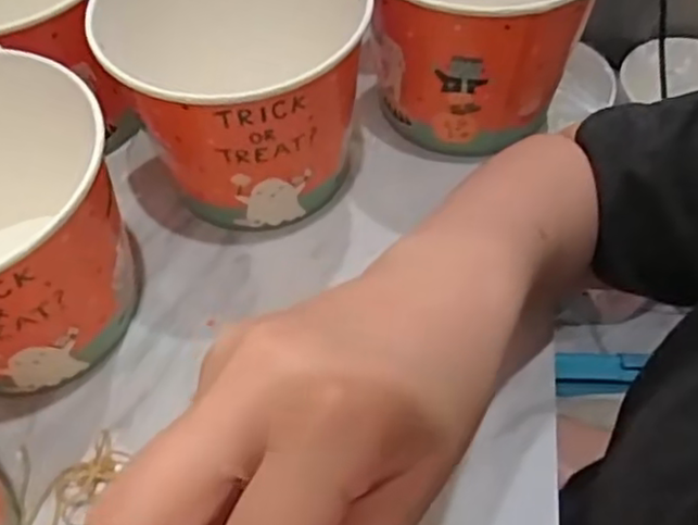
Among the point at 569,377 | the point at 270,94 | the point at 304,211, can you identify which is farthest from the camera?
the point at 569,377

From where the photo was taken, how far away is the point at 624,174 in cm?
33.6

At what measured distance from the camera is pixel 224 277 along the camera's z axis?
18.23 inches

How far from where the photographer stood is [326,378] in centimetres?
16.0

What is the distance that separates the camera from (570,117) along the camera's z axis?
31.08 inches

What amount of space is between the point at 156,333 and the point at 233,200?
0.317 ft

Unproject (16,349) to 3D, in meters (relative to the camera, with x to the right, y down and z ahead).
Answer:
(-0.175, 0.046, 0.368)

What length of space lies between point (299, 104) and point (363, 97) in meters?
0.178

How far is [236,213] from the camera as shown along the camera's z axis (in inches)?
18.43

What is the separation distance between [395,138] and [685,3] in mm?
502

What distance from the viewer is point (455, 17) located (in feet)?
1.336

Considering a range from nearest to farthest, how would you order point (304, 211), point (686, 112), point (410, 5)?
point (686, 112), point (410, 5), point (304, 211)

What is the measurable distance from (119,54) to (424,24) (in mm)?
202

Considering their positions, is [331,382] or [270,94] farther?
[270,94]

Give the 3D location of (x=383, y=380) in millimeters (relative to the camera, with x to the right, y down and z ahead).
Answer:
(8, 28, 165)

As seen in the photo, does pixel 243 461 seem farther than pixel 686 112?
No

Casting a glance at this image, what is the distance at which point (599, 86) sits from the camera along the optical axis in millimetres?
811

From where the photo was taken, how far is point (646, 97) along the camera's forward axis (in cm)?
89.5

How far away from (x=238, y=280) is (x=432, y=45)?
191 mm

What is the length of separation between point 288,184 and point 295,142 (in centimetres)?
3.9

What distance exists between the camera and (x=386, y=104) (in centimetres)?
51.7

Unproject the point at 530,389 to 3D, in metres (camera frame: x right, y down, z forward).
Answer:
(0.105, 0.074, 0.412)

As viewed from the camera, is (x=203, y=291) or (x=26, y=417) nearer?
(x=26, y=417)
